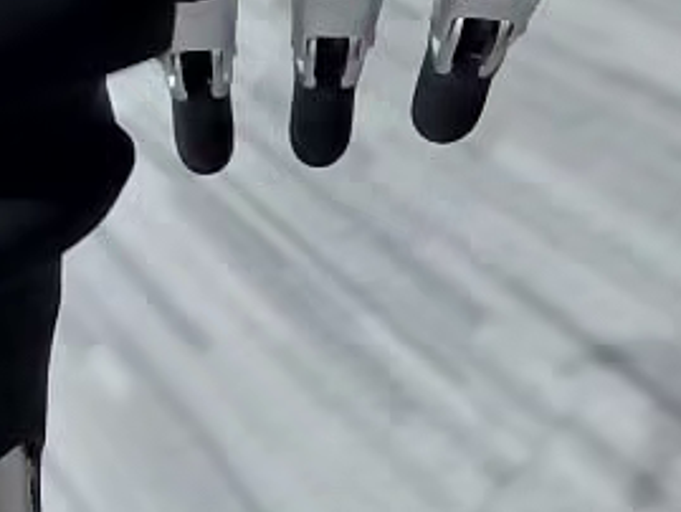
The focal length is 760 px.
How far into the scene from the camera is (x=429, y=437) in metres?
0.647

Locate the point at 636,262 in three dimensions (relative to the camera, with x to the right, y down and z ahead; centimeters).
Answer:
(21.5, 0.7, 62.0)

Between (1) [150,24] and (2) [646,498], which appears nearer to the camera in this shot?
(1) [150,24]

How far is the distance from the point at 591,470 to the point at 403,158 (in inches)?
11.98

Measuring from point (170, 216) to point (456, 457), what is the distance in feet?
1.297

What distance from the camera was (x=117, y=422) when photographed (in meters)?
0.796

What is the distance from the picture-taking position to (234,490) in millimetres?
717

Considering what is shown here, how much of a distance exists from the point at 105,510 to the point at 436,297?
0.417 metres

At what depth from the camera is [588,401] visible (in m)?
0.606

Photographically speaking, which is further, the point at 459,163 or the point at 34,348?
the point at 459,163

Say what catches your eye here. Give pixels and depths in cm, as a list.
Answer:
- floor [558, 460]: 60.3 cm

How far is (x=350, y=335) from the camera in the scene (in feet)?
2.305

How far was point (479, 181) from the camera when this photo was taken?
68.5 cm

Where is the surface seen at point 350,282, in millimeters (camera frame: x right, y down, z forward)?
(9, 25, 716)

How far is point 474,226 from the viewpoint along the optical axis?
2.222 ft

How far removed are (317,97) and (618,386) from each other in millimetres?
499

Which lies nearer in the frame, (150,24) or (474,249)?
(150,24)

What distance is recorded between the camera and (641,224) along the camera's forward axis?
0.627m
